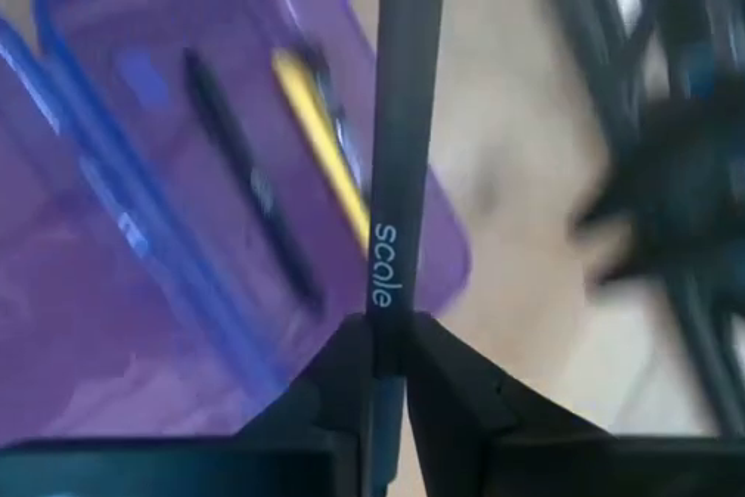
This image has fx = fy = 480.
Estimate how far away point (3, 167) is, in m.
0.168
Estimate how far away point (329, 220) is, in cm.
24.9
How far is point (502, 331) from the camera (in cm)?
33.3
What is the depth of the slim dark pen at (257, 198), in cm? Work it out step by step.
Actual size ~ 13.0 cm
Opposite edges: (184, 51), (313, 309)
Size in the image = sqrt((313 - 184)**2 + (309 - 51)**2) = 288 px
Distance from the camera = focal length * actual size / size in the image = 480 * 13.0 / 288 = 21.7 cm
